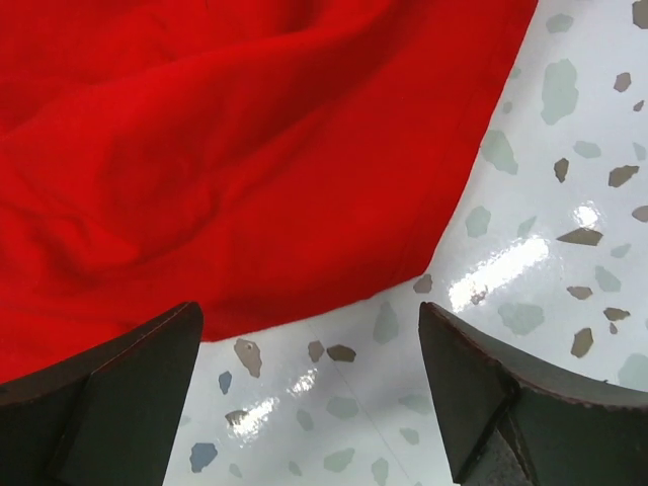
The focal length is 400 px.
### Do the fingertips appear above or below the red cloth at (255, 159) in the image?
Below

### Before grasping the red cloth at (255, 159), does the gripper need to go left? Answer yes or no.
Yes

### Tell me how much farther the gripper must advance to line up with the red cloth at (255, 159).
Around 65 mm

